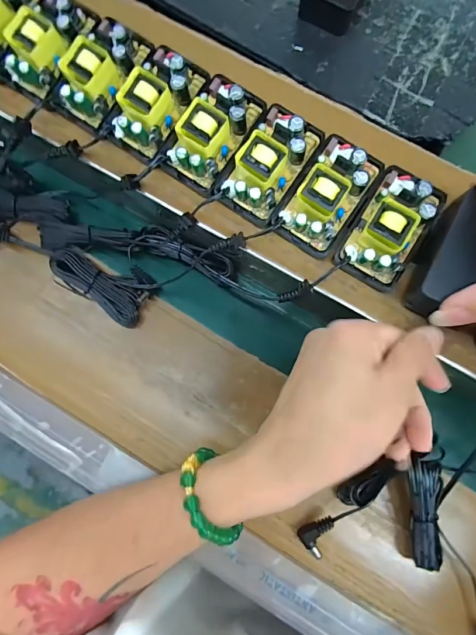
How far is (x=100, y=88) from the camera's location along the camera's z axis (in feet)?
0.774

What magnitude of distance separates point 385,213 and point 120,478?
0.793 feet

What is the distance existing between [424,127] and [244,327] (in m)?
0.206

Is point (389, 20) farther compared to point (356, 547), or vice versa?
point (389, 20)

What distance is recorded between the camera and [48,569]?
0.641 ft

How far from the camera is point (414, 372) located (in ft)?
0.641

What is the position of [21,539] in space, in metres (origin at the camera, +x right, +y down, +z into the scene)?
(-0.123, 0.126, 0.209)

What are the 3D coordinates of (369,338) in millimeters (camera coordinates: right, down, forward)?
(69, 11, 191)

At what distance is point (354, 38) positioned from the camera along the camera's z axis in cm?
28.9

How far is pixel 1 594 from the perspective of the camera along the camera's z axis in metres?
0.192

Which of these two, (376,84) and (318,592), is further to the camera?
(376,84)

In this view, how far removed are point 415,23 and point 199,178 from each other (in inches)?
9.09

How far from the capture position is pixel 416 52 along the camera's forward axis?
0.941 feet

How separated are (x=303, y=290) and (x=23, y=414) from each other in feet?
0.694

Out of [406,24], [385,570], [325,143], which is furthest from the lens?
[406,24]

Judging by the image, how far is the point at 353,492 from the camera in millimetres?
240

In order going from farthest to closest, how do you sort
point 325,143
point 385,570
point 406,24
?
point 406,24 > point 385,570 > point 325,143

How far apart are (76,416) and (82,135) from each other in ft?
0.646

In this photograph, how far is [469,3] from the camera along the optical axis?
0.976 feet

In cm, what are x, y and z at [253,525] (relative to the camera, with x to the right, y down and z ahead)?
(1.1, 14.1, 24.6)

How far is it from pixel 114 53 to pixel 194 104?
60 millimetres

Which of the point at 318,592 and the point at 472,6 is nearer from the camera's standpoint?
the point at 318,592

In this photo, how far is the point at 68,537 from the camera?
0.666ft
